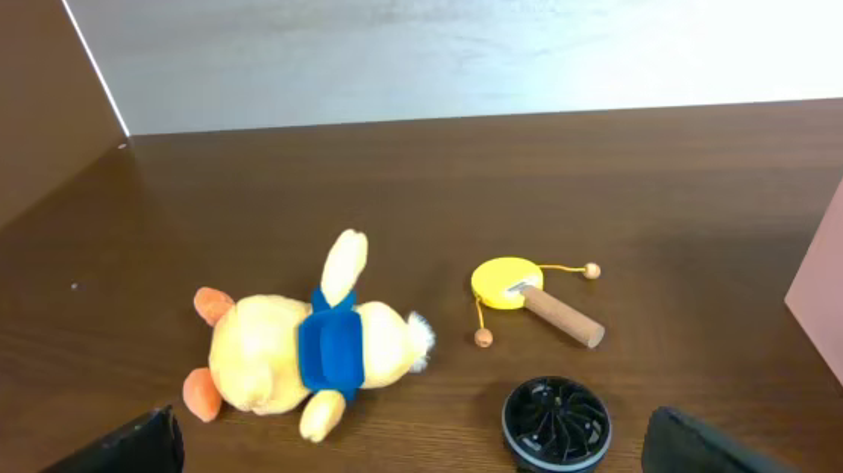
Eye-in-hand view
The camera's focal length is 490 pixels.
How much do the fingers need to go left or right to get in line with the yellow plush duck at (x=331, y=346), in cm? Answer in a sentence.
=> The left-right offset of the yellow plush duck at (x=331, y=346) with respect to the end effector is 4.5 cm left.
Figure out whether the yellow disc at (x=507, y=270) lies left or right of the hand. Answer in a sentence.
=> To center on the yellow disc at (x=507, y=270), the arm must translate right.
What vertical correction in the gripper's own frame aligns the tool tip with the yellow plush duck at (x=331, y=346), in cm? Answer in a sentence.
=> The gripper's vertical error to the yellow plush duck at (x=331, y=346), expressed in its own frame, is 8.3 cm down.
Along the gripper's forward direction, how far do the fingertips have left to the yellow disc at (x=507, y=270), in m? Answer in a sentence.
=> Counting only the direction the gripper points, the yellow disc at (x=507, y=270) is ahead of the jaw tips by 0.241 m.
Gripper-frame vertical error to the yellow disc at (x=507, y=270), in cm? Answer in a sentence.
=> The TCP, moving up or down in the tool frame to center on the yellow disc at (x=507, y=270), needs to go 8.7 cm down.
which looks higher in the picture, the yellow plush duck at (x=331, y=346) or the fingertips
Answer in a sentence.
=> The yellow plush duck at (x=331, y=346) is higher in the picture.
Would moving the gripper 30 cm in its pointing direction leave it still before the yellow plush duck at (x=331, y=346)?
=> no
